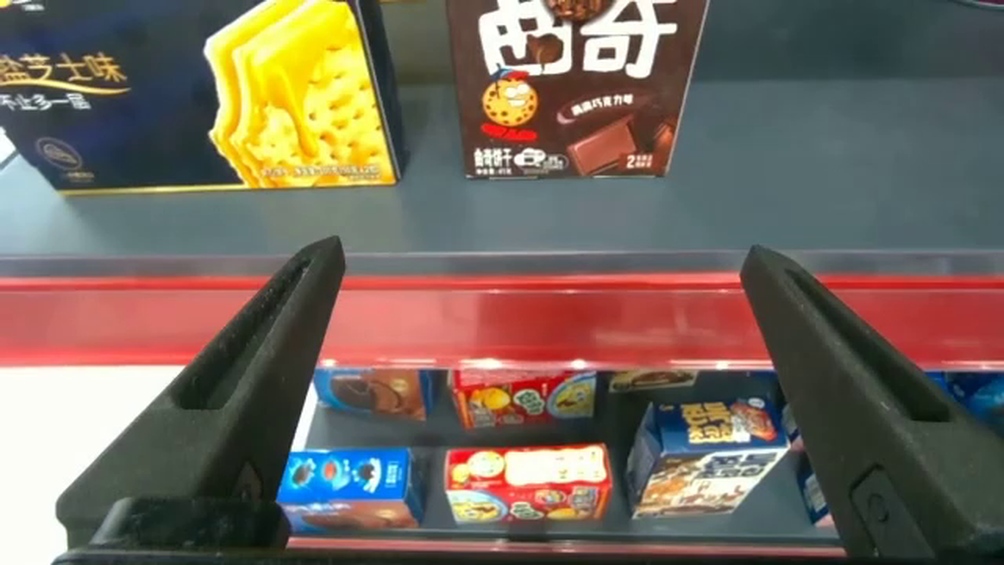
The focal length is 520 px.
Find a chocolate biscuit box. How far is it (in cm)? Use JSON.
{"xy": [573, 87], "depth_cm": 18.6}
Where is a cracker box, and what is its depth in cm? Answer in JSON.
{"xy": [236, 94], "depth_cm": 19.3}
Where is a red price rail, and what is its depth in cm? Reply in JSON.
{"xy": [534, 320], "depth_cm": 19.1}
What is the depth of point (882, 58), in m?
0.276
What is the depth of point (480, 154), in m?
0.205
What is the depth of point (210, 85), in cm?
19.0
